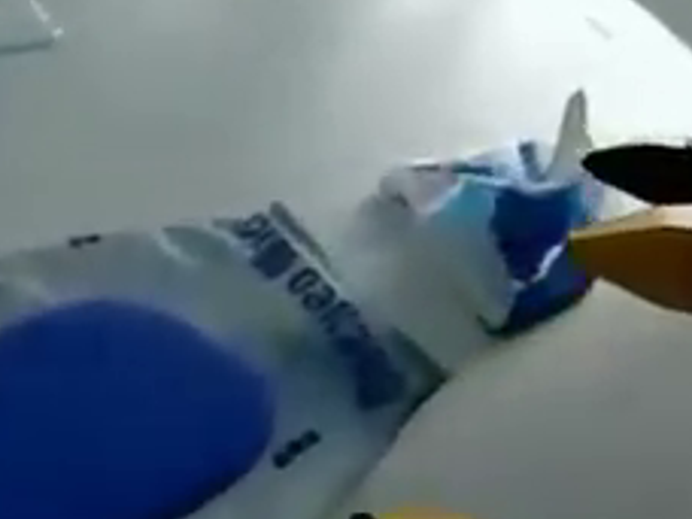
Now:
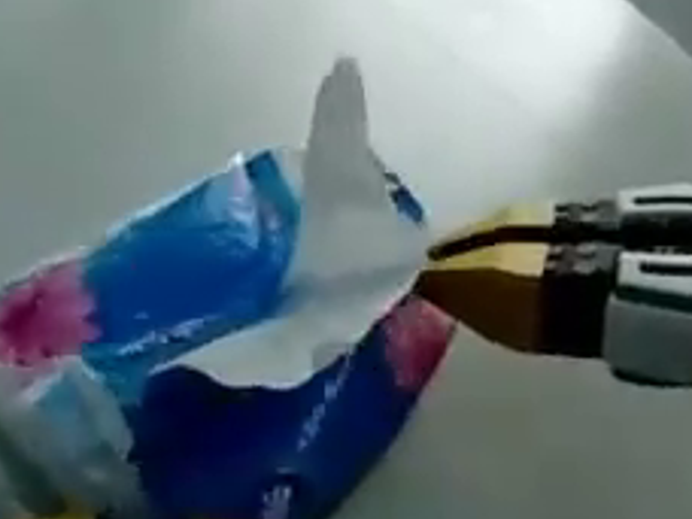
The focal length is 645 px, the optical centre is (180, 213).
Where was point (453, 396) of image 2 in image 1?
[604, 322]
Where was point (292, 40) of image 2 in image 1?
[491, 90]
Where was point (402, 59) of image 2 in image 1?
[562, 113]
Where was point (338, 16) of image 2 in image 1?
[518, 77]
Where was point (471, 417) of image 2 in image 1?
[616, 337]
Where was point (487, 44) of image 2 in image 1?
[619, 110]
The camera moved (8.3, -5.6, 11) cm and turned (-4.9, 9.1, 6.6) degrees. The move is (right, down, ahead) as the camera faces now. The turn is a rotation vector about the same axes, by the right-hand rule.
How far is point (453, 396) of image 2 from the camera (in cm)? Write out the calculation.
In image 1: (604, 322)
Lens distortion: too large to triangulate
Estimated depth ≈ 20.4 cm
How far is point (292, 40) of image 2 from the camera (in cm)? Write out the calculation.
In image 1: (491, 90)
Lens distortion: too large to triangulate
Estimated depth ≈ 33.0 cm
